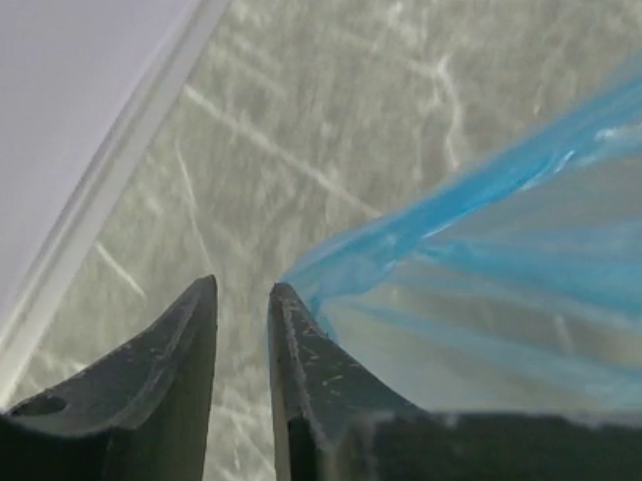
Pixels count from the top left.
**Question:** Please say distance from gripper finger tip until the crinkled bag seen at (593,272).
**Answer:** 0.325 meters.

